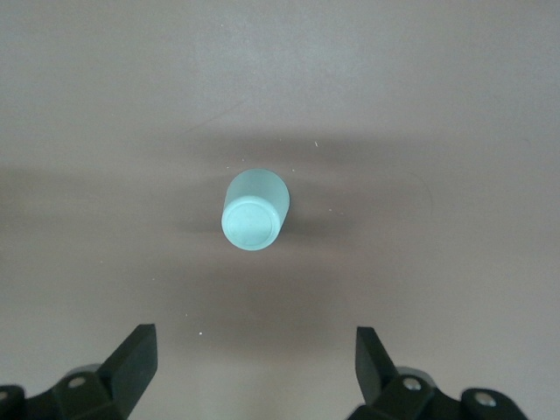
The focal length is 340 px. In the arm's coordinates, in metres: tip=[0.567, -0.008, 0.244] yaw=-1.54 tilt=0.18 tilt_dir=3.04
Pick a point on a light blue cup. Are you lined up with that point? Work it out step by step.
Light blue cup: at (257, 197)
Where the gripper would land: (272, 222)
Error right in the image ≈ -0.014 m
Error up in the image ≈ 0.023 m
Image right, in the arm's axes = (cos(yaw), sin(yaw)) = (cos(-1.54), sin(-1.54)) = (0.031, -1.000)
Image up, in the arm's axes = (-sin(yaw), cos(yaw)) = (1.000, 0.031)
Move = error right × image right + error up × image up = -0.014 × (0.031, -1.000) + 0.023 × (1.000, 0.031) = (0.023, 0.015) m
Goal = tip + move = (0.567, -0.008) + (0.023, 0.015) = (0.590, 0.007) m
Distance to move = √(0.023² + 0.015²) = 0.027 m
Lined up (within 0.02 m)? 0.027 ≥ 0.02, so no
